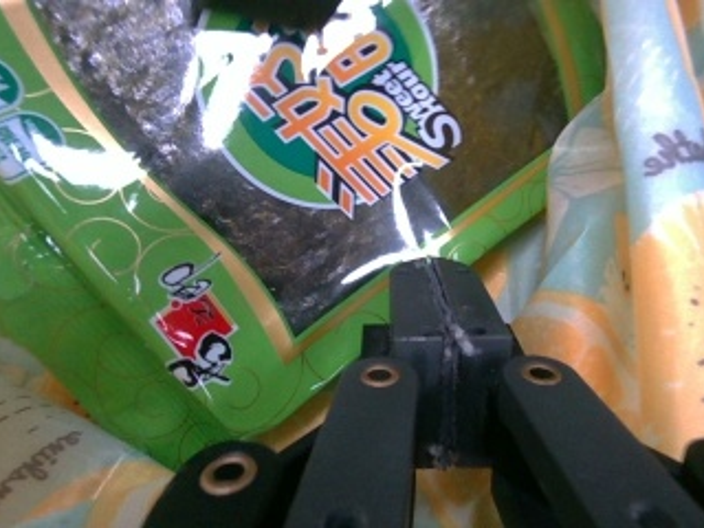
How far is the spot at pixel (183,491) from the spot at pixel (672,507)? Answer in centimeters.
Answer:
5.2 centimeters
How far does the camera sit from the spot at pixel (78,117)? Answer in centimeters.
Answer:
13.6 centimeters
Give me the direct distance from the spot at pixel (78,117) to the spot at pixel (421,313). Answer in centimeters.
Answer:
11.2 centimeters
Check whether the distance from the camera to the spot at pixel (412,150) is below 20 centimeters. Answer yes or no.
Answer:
yes
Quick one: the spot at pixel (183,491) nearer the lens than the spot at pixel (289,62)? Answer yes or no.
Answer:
yes
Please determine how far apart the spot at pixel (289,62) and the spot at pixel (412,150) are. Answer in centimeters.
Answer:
4.4 centimeters
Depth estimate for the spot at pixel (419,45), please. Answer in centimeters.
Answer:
14.2 centimeters
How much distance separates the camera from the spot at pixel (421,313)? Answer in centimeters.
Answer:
8.4 centimeters
